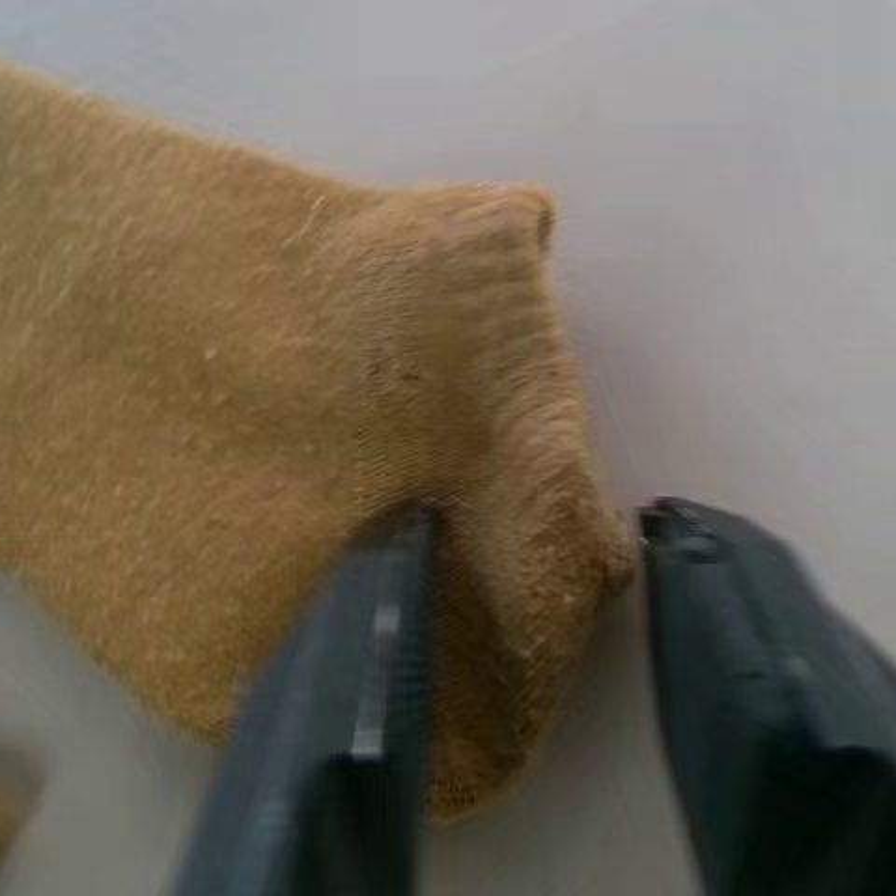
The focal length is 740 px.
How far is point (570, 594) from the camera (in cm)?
8.5
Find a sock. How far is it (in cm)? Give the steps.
Position in the image: (176, 353)
Endpoints: (154, 710), (289, 163)
Apparent span = √((289 - 154)² + (710 - 163)²) = 563 px
True span ≈ 7.9 cm
Distance from the camera = focal length · true span / apparent span = 740 · 7.9 / 563 = 10.4 cm
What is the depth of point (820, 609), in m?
0.07
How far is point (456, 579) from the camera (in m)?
0.09
